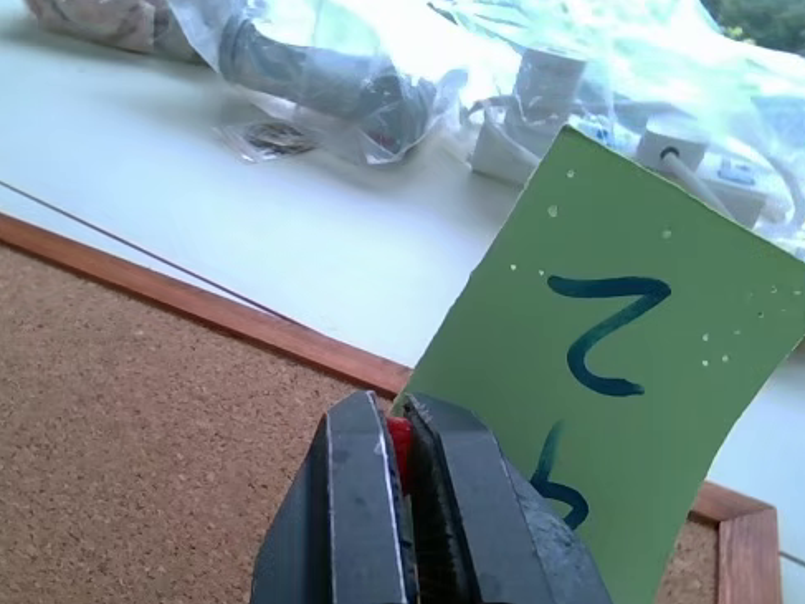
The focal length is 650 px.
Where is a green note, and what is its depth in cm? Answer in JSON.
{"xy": [622, 320], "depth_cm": 10.7}
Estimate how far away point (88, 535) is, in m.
0.186
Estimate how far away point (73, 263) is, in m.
0.285
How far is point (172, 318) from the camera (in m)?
0.268
